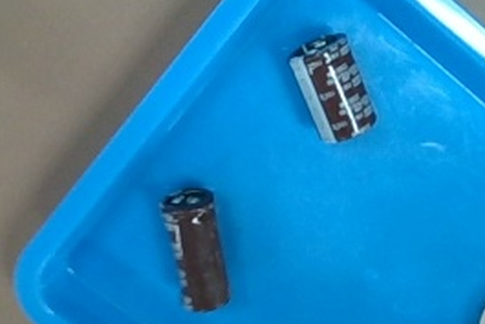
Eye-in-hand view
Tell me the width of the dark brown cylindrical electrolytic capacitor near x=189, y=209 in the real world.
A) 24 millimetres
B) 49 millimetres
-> A) 24 millimetres
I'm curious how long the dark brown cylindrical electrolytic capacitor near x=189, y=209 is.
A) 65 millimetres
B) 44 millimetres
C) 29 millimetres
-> A) 65 millimetres
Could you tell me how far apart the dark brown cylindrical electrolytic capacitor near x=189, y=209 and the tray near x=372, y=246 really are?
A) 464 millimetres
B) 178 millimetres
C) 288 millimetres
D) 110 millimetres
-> D) 110 millimetres
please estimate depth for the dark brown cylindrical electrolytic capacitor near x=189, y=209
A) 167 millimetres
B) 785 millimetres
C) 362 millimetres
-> C) 362 millimetres
